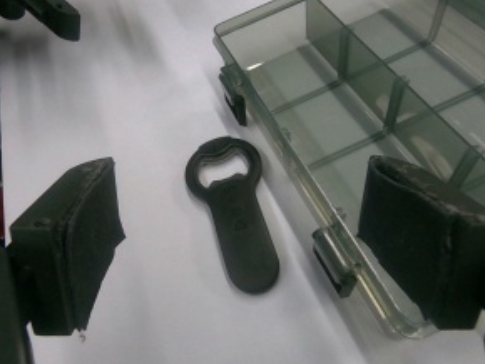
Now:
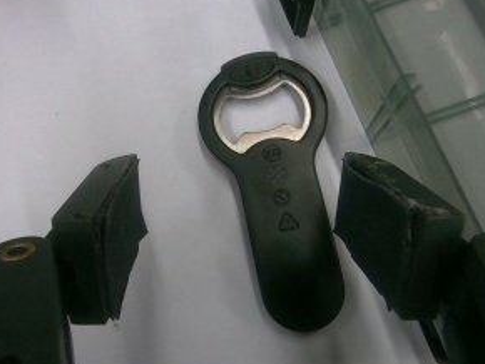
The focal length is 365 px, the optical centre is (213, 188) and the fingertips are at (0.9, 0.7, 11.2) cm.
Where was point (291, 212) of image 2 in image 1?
[242, 219]
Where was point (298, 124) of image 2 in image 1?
[245, 173]
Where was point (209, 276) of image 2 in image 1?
[194, 269]
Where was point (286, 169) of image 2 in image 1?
[238, 197]
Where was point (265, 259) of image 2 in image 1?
[228, 249]
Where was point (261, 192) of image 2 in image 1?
[224, 210]
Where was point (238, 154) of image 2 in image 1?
[209, 192]
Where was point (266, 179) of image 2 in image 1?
[227, 203]
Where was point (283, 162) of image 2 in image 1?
[236, 193]
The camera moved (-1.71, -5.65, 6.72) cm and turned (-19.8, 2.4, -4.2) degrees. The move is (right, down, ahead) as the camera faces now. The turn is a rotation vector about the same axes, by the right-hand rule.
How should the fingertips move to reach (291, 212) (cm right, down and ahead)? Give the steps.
In image 1: (242, 219)
Lens distortion: small
Corrected for the turn = (242, 219) rotated by (19.8, -2.4, 4.2) degrees = (230, 92)
Disparity in y = 92 - 212 = -120 px
Pixels from centre = 92 - 188 = -96 px
Depth = (focal length * move down - pixels from centre * move ahead) / disparity = (365 * (-5.65) - (-96) * 6.72) / (-120) = (-2062.25 - (-645.12)) / (-120) = -1417.13 / (-120) = 11.8 cm
Right of the camera = (x - centre x) * depth / focal length = (291 - 213) * 11.8 / 365 = 2.5 cm
Down from the camera = (y - centre y) * depth / focal length = (212 - 188) * 11.8 / 365 = 0.8 cm
Offset = (right, down, depth) - fingertips = (2.5, 0.8, 11.8) - (0.9, 0.7, 11.2) = (1.6, 0.1, 0.6) cm
Would the fingertips close on that exact spot? yes
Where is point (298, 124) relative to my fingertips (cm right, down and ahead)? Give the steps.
In image 1: (245, 173)
Lens distortion: small
Corrected for the turn = (245, 173) rotated by (19.8, -2.4, 4.2) degrees = (237, 42)
Disparity in y = 42 - 124 = -82 px
Pixels from centre = 42 - 188 = -146 px
Depth = (focal length * move down - pixels from centre * move ahead) / disparity = (365 * (-5.65) - (-146) * 6.72) / (-82) = (-2062.25 - (-981.12)) / (-82) = -1081.13 / (-82) = 13.2 cm
Right of the camera = (x - centre x) * depth / focal length = (298 - 213) * 13.2 / 365 = 3.1 cm
Down from the camera = (y - centre y) * depth / focal length = (124 - 188) * 13.2 / 365 = -2.3 cm
Offset = (right, down, depth) - fingertips = (3.1, -2.3, 13.2) - (0.9, 0.7, 11.2) = (2.2, -3.0, 2.0) cm
Would the fingertips close on that exact spot? no
